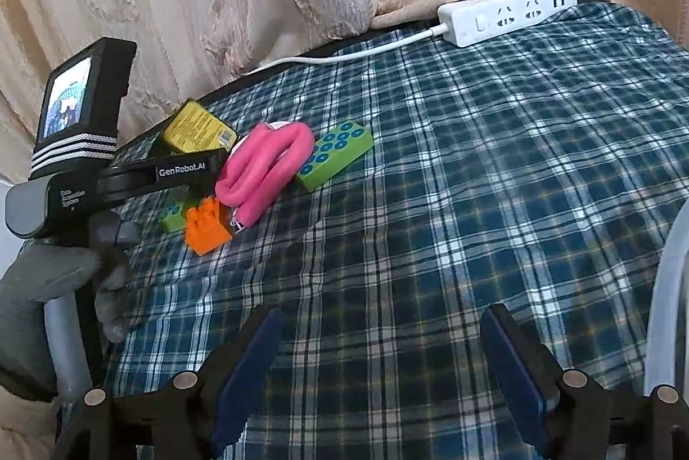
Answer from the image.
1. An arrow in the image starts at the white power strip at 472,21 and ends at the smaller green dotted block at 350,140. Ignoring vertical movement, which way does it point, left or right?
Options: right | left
left
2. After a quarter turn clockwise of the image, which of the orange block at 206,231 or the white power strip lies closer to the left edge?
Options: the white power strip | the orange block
the orange block
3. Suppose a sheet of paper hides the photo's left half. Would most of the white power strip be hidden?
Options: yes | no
no
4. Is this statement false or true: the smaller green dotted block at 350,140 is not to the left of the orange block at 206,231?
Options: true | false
true
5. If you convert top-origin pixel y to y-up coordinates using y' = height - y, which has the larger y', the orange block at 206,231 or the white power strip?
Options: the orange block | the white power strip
the white power strip
